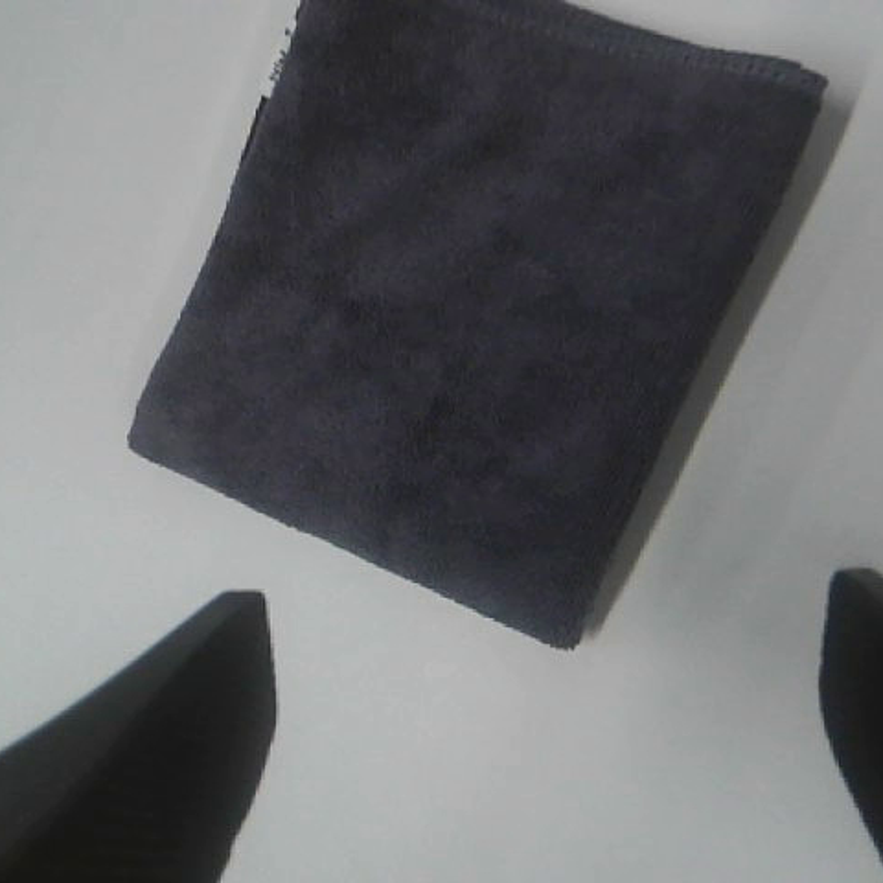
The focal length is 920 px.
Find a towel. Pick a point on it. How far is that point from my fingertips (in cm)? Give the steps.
Where the fingertips would meet: at (537, 649), depth ≈ 12.0 cm
Towel: at (482, 313), depth ≈ 23.9 cm
Ahead = object depth - fingertip depth = 23.9 - 12.0 = 11.9 cm
Right of the fingertips ≈ -1.4 cm
Down from the fingertips ≈ -5.6 cm
Total distance = √(ahead² + right² + down²) = √(11.9² + (-1.4)² + (-5.6)²) = 13.2 cm
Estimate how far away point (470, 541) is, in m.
0.24
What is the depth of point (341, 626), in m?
0.26
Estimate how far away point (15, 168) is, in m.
0.30
